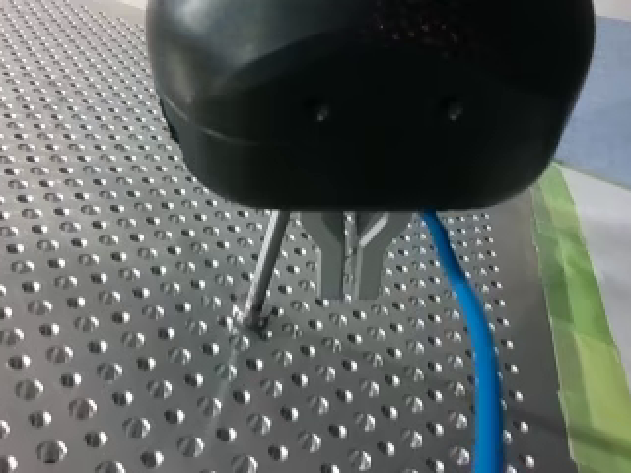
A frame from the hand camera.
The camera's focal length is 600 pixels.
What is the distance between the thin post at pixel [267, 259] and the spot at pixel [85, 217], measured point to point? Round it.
0.11 m
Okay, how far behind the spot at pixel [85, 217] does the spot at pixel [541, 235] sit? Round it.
0.15 m
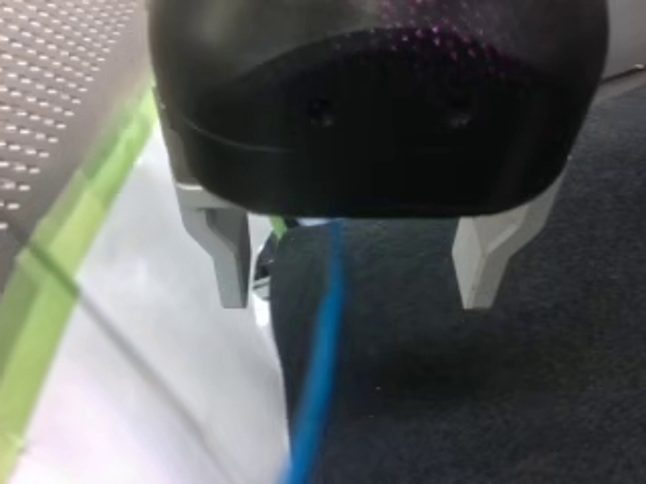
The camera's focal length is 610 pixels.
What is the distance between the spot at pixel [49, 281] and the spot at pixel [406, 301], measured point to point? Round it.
0.46 m
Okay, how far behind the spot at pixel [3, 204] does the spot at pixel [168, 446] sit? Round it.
0.09 m
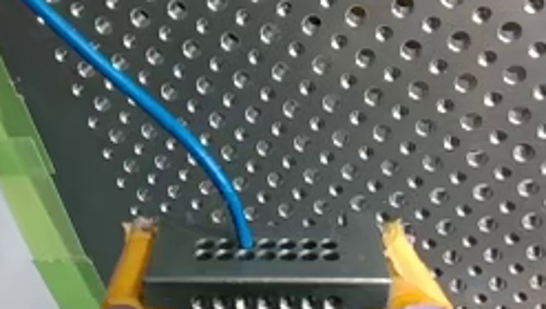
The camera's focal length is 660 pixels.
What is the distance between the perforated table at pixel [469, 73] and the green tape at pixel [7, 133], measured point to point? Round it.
0.25 m
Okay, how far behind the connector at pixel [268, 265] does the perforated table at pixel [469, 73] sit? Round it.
0.18 m
